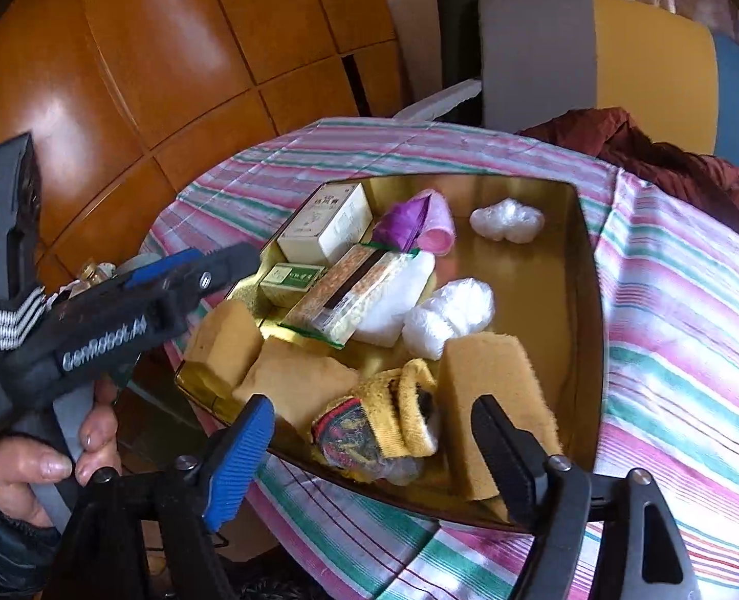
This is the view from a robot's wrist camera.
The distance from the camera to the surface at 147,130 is 59.0 cm.
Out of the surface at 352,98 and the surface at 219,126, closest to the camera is the surface at 219,126.
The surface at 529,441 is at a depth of 7.8 cm.
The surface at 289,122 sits 90.9 cm from the camera.
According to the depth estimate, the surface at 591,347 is 15.2 cm from the camera.
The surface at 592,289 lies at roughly 16.4 cm from the camera.
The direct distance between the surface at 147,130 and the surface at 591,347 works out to 97.3 cm.
